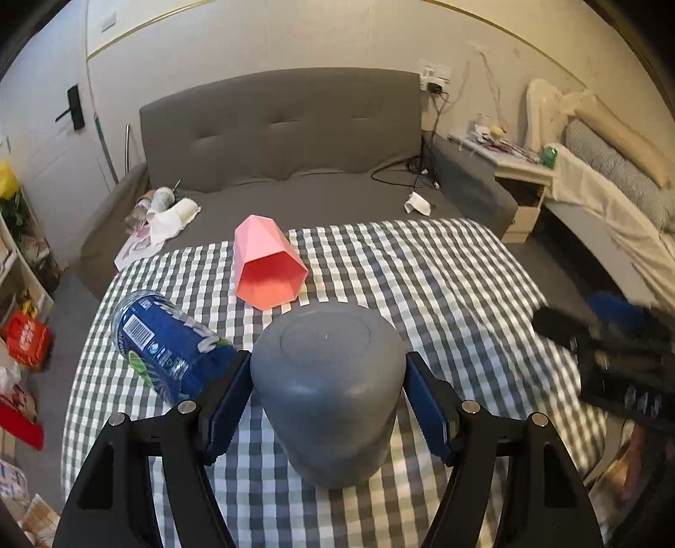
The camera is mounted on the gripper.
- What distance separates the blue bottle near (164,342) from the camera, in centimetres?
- 15.0 centimetres
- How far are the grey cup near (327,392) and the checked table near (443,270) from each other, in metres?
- 0.250 metres
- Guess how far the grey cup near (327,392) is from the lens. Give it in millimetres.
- 80 millimetres
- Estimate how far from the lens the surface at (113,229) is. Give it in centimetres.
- 65.4 centimetres
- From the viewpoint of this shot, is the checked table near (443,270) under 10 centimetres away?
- no
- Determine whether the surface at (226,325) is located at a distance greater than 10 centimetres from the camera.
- yes
